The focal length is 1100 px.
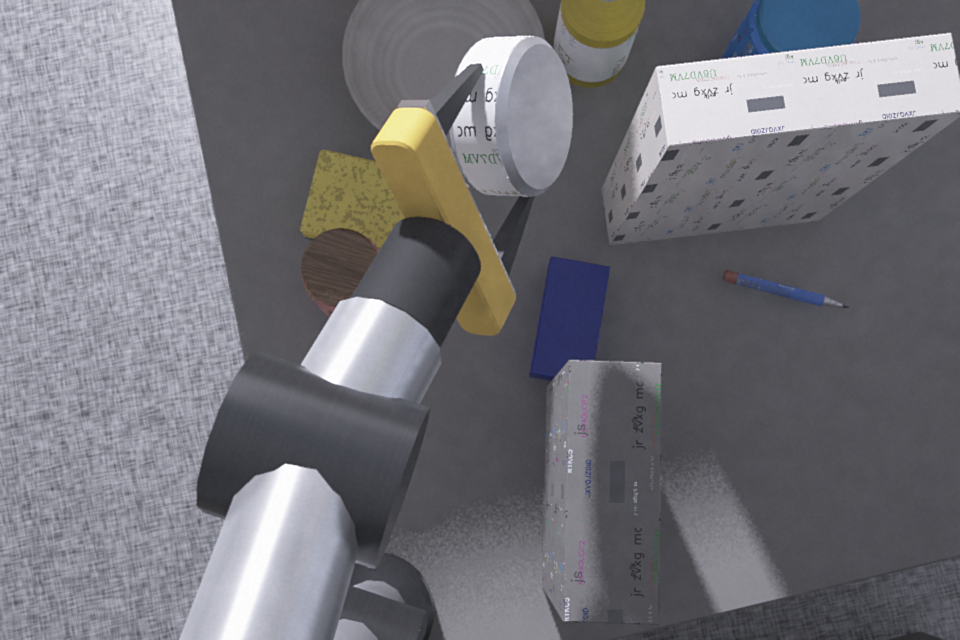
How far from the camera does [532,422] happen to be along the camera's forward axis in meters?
0.930

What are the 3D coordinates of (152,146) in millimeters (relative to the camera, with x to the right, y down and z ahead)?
(-502, -266, 1692)

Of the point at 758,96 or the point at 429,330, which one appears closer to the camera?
the point at 429,330

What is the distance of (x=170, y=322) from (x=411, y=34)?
833 millimetres

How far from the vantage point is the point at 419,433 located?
465 millimetres

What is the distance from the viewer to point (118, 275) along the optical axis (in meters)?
1.664

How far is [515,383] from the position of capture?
0.934m

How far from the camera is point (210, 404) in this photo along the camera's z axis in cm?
163.8

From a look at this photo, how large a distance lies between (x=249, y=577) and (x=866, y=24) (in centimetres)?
79.9

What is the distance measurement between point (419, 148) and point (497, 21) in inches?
19.60

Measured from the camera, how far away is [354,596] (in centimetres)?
71.1

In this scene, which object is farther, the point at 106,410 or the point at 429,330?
the point at 106,410

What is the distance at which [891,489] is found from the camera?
3.031ft

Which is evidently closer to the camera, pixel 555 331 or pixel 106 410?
pixel 555 331

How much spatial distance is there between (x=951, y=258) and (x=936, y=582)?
82.9 cm

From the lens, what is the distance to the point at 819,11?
2.769 ft

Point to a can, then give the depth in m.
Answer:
(514, 118), 0.568 m

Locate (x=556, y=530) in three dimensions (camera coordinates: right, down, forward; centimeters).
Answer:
(5.4, 14.8, 77.4)
